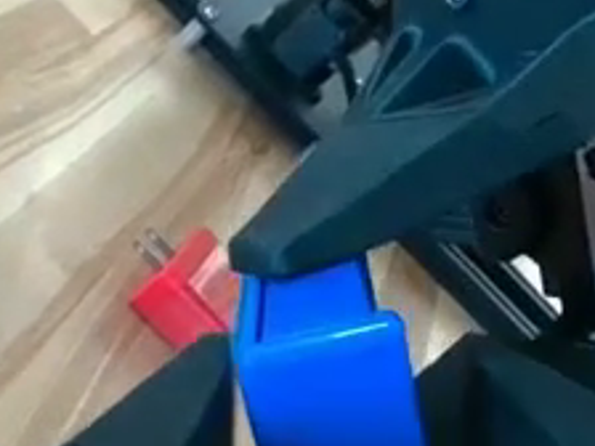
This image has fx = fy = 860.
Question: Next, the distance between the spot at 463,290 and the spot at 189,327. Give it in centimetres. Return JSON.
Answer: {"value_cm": 28.9}

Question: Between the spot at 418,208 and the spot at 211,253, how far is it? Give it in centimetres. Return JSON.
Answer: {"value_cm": 27.3}

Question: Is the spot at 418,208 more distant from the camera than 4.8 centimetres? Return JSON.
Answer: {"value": true}

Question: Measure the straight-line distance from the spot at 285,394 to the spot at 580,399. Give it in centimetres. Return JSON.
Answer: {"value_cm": 2.9}

